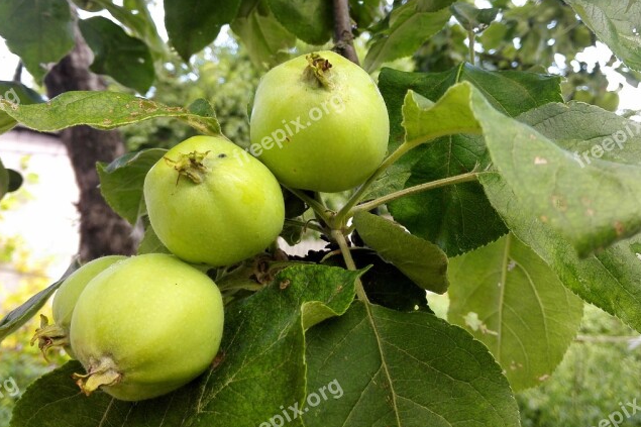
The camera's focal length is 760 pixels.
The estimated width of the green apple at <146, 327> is 2.0 inches.
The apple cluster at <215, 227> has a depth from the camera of 9.5 inches.
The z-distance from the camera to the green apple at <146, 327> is 8.8 inches.
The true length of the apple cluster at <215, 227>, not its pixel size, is 5.3 inches.
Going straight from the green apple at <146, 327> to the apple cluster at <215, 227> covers 1.5 inches.
